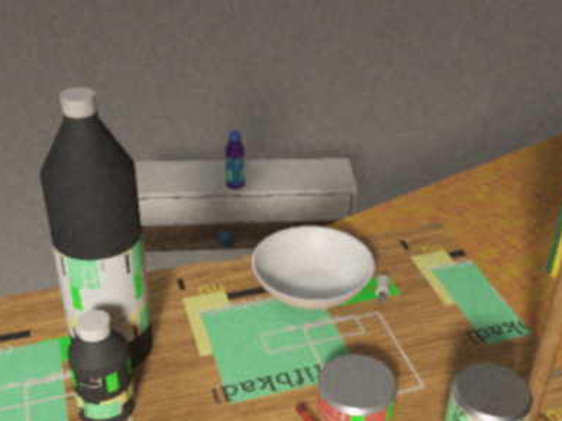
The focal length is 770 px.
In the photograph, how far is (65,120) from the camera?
2.335 feet

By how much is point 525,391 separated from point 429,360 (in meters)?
0.192

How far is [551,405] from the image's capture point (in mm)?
811

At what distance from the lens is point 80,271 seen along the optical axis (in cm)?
76.8

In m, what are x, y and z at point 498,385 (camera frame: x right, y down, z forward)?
(0.199, 0.161, 0.687)

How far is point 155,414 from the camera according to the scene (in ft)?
2.622

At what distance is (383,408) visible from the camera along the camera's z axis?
0.766m

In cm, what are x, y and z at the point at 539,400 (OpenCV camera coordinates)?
(26.0, 19.1, 75.3)

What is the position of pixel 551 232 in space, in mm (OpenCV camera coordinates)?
(392, 32, 1086)

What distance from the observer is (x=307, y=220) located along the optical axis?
203.4 cm

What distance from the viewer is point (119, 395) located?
2.522ft

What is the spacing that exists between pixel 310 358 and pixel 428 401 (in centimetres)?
14.1

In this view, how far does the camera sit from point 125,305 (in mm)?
804

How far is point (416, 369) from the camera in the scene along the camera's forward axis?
33.64 inches
